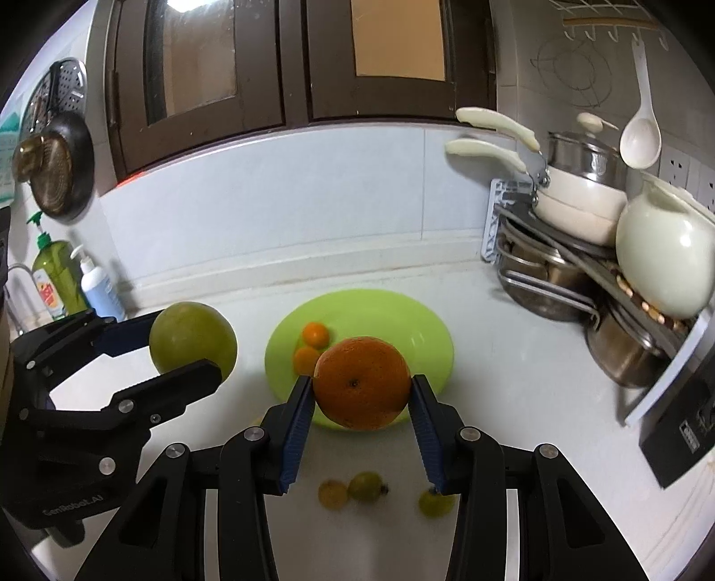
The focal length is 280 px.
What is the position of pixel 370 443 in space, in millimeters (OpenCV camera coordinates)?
(8, 131, 241)

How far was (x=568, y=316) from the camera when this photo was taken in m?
0.343

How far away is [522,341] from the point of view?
33.3cm

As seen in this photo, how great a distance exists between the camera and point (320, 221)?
0.434m

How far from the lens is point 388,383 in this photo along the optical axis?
103 millimetres

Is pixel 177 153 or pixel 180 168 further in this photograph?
pixel 177 153

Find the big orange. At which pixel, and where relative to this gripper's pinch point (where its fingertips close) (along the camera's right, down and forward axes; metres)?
(362,382), offset (-0.001, -0.008, -0.027)

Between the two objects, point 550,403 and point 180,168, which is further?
point 180,168

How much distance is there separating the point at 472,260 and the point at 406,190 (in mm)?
195

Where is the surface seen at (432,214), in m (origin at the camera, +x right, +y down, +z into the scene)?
(0.126, -0.164, 0.458)

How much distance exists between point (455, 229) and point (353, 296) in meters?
0.241

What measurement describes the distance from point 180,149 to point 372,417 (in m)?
0.532

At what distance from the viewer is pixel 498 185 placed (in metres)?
0.397

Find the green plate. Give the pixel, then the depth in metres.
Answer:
(429,353), 0.313 metres

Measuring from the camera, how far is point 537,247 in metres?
0.319

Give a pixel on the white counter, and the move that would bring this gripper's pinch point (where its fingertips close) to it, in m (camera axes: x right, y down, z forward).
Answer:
(514,402), offset (0.169, 0.070, 0.131)

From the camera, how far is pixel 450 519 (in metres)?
0.172

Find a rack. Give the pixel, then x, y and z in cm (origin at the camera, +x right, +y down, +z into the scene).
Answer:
(564, 247), at (26.3, -7.7, 28.2)

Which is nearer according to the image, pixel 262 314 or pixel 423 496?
pixel 423 496

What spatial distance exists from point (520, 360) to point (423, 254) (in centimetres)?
25.9

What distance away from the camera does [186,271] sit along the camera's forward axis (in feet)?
1.422
